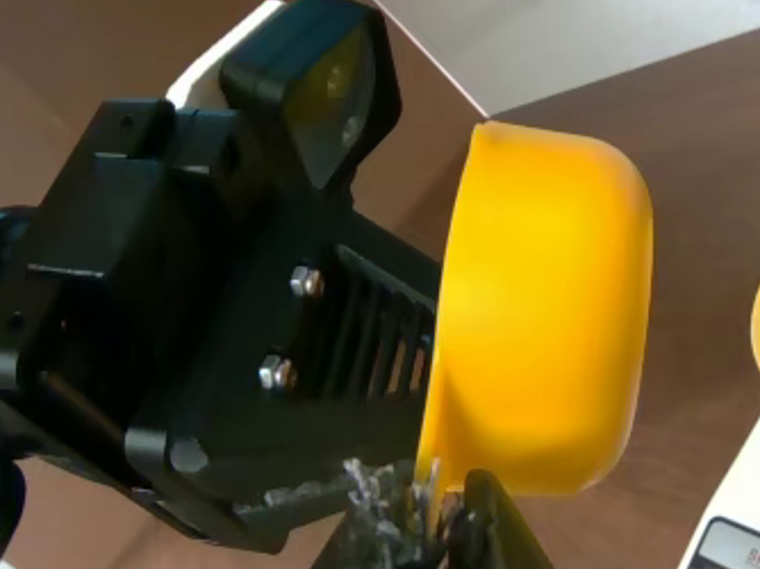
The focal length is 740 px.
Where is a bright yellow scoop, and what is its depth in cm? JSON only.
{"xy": [547, 260], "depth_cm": 10.7}
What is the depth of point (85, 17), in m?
0.881
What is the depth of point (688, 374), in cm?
40.0
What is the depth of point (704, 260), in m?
0.463
